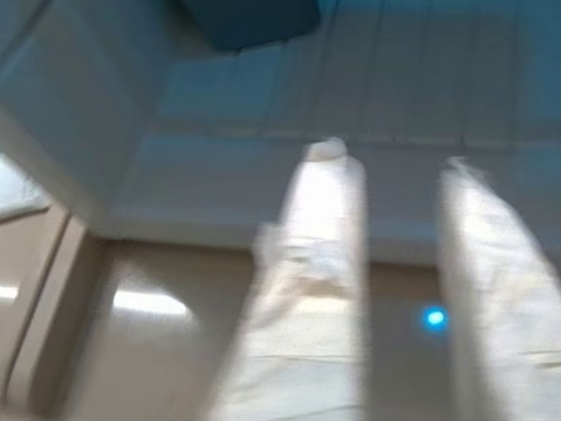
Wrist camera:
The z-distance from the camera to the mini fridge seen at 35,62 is 33.1 cm.
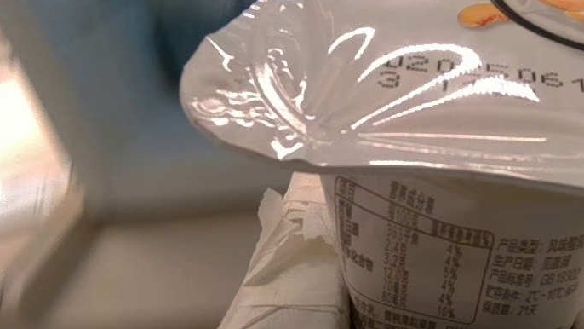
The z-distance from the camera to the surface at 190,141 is 52.5 cm.
